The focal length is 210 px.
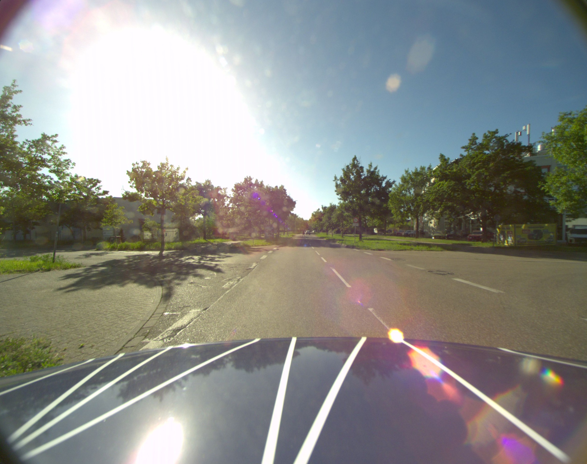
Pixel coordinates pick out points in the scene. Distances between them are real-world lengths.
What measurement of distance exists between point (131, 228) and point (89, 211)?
5.45 metres

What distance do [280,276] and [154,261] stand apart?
8704 millimetres

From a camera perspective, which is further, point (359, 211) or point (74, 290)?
point (359, 211)

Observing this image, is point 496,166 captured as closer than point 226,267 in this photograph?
No

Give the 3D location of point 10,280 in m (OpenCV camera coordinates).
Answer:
(-10.07, 1.62, 7.30)

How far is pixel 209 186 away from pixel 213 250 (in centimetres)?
1212

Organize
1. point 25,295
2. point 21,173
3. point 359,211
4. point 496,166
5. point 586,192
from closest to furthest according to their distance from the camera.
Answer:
point 25,295, point 21,173, point 586,192, point 496,166, point 359,211

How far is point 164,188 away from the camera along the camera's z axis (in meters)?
17.6

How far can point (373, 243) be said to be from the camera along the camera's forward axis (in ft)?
79.7

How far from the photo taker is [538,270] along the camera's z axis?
879 cm

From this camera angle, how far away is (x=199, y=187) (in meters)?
27.0

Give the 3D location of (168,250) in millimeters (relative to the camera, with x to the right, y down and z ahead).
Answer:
(-11308, 1432, 18434)

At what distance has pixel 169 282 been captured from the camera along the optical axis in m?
7.08

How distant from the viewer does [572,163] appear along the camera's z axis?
40.6 feet

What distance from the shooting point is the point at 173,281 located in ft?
23.8

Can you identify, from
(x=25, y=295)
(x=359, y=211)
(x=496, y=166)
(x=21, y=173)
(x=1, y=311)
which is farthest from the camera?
(x=359, y=211)

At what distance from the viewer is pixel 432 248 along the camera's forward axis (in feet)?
56.4

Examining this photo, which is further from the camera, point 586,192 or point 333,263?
point 586,192

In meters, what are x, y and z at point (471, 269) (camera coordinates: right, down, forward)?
(7.65, 1.51, 8.92)

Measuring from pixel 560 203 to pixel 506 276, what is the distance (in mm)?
10188

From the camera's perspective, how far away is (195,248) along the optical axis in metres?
19.9

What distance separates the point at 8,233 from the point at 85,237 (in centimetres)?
2437

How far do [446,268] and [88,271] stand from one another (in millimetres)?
15967
